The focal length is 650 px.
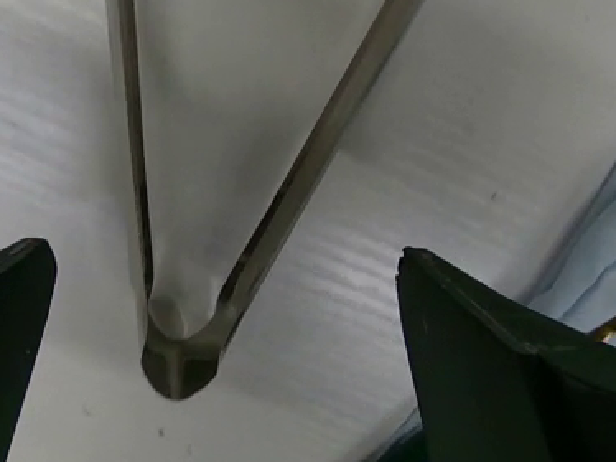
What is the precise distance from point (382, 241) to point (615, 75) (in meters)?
0.071

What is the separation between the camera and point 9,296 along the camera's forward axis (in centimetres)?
12.3

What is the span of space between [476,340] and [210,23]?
0.094 meters

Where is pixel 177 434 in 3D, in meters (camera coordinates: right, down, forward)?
(-0.042, 0.065, 0.208)

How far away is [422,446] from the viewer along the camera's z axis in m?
0.211

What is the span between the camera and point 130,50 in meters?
0.150

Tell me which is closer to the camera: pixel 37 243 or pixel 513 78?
pixel 37 243

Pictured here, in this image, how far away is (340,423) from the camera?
21.0cm

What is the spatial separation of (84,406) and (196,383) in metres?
0.039

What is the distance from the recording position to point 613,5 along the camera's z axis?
0.510 feet

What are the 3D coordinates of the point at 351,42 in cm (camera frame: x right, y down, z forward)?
(1.0, -4.5, 15.4)

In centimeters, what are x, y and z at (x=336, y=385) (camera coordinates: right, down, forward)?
(0.8, 4.7, 20.3)

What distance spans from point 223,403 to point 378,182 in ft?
0.282

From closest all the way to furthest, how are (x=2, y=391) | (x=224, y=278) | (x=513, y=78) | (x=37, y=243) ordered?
(x=2, y=391)
(x=37, y=243)
(x=513, y=78)
(x=224, y=278)

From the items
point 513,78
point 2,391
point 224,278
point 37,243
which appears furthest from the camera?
point 224,278

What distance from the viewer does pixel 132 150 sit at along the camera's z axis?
162 millimetres

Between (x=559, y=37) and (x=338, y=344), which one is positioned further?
(x=338, y=344)

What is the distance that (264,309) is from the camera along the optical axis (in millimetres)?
188

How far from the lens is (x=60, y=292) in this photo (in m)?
0.180

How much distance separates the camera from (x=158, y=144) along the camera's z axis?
16.2cm

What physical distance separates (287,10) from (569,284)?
0.105m

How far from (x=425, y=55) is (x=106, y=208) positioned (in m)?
0.091

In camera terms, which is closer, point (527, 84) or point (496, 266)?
point (527, 84)
